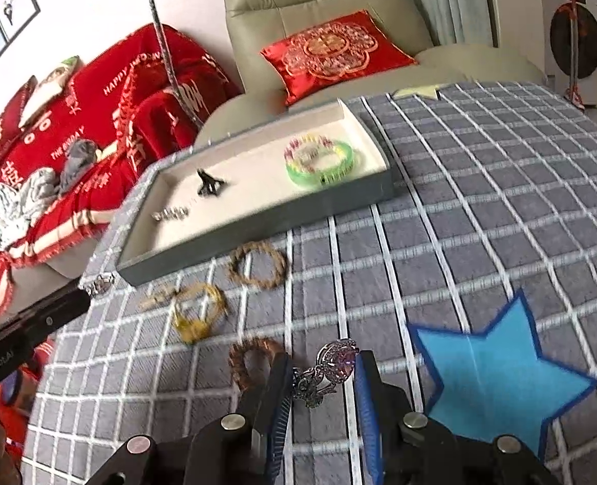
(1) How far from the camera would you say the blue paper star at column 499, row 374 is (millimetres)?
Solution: 142 millimetres
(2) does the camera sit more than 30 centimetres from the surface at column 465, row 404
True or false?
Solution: false
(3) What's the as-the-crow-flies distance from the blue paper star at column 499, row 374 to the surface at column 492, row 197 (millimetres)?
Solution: 160 millimetres
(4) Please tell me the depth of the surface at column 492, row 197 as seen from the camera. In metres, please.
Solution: 0.237 metres
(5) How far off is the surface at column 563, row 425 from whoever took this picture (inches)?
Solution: 4.1 inches
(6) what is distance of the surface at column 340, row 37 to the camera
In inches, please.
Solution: 34.1 inches
